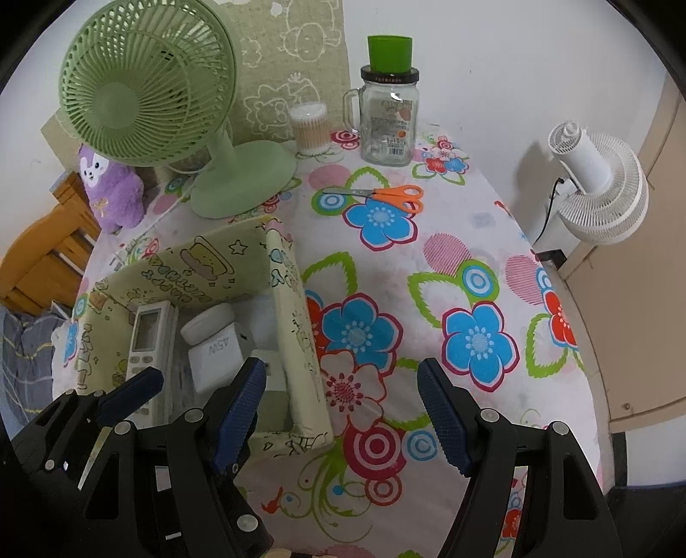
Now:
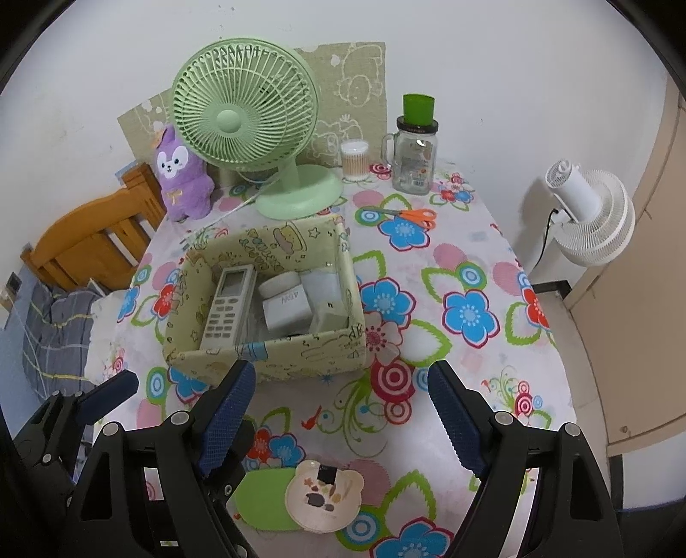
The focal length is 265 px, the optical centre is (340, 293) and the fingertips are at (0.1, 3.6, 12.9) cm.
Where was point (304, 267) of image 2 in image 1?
[240, 292]
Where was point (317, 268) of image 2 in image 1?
[258, 291]
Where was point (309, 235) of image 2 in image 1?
[232, 251]
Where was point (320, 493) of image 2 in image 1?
out of view
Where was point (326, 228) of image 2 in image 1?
[255, 238]
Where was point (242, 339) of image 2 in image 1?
[167, 407]
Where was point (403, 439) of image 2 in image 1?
[392, 520]
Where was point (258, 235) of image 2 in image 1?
[163, 261]
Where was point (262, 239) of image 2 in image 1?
[170, 266]
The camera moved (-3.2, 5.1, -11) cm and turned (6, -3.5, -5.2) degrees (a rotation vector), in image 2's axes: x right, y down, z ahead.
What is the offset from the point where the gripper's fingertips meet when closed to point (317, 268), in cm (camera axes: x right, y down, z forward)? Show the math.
In image 1: (258, 291)
Lens distortion: small
With the camera's turn undone = (258, 291) rotated by (-6, 3.5, 5.2) degrees = (274, 312)
Shift in y = 312 - 268 = 44 px
Pixels from centre = 312 - 293 = 19 px
Depth = (focal length * move down - pixels from centre * move ahead) / shift = (265 * 5.1 - 19 * (-11)) / 44 = (1351.5 - (-209)) / 44 = 1560.5 / 44 = 35.5 cm
Right of the camera ≈ -3.2 cm
Down from the camera ≈ -3.5 cm
Offset = (right, down, depth) - fingertips = (-3.2, -3.5, 35.5) - (0.1, 3.6, 12.9) = (-3.3, -7.1, 22.6) cm
Would closing now pinch that exact spot? no
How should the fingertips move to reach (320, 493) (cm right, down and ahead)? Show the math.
In image 1: out of view, so can't triangulate
Depth by eye ≈ 20.1 cm
Right of the camera ≈ -1.9 cm
Down from the camera ≈ 19.2 cm
Offset = (right, down, depth) - fingertips = (-1.9, 19.2, 20.1) - (0.1, 3.6, 12.9) = (-2.0, 15.6, 7.2) cm
Would closing now pinch that exact spot? no
